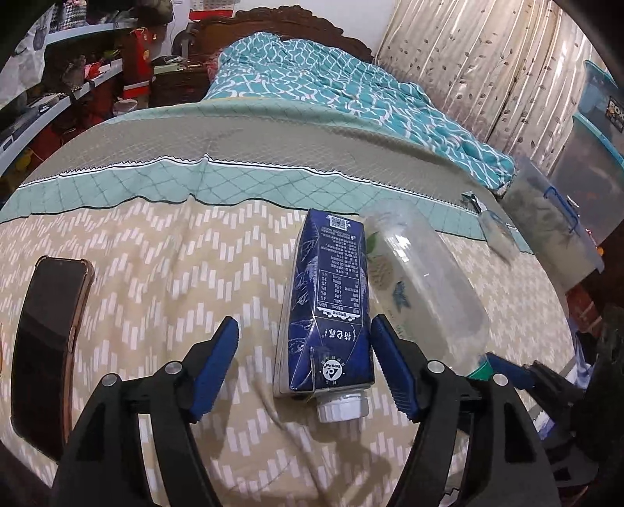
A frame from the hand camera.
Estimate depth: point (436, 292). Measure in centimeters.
I'd estimate 14.7 centimeters.
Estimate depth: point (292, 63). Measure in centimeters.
I'd estimate 123.3 centimeters.
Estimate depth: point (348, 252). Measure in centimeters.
I'd estimate 15.3 centimeters.
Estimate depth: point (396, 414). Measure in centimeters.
I'd estimate 14.2 centimeters.
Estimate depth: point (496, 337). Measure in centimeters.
I'd estimate 20.8 centimeters.
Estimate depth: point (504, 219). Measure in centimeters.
I'd estimate 45.8 centimeters.
